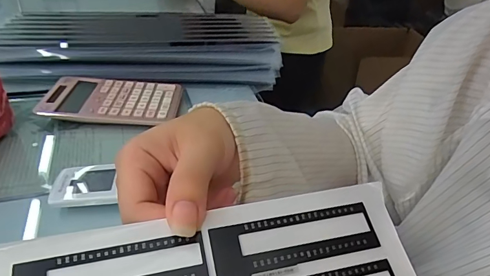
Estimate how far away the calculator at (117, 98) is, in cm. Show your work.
Edges: (44, 96), (179, 106)
Physical size ≈ 18.8 cm
Apparent size = √((179 − 44)² + (106 − 96)²) = 135 px
Focal length ≈ 400 px
Distance = focal length × physical size / apparent size = 400 × 18.8 / 135 = 55.7 cm
